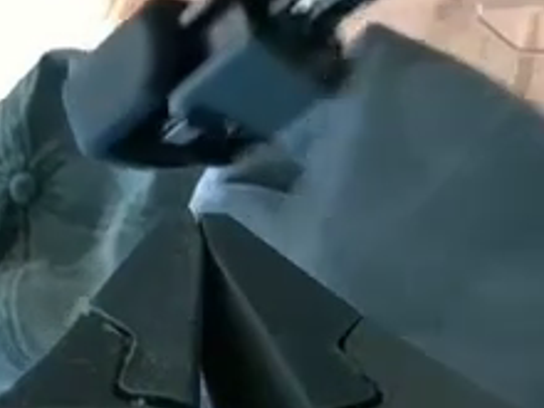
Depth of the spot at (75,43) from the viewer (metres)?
Depth: 0.53 m.

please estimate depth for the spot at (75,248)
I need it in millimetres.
It's about 424 mm away.

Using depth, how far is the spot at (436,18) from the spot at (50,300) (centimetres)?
They're about 24 cm apart.

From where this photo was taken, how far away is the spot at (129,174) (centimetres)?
It's roughly 40 cm from the lens.

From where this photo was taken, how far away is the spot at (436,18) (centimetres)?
That's 43 cm.

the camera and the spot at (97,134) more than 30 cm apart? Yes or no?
No

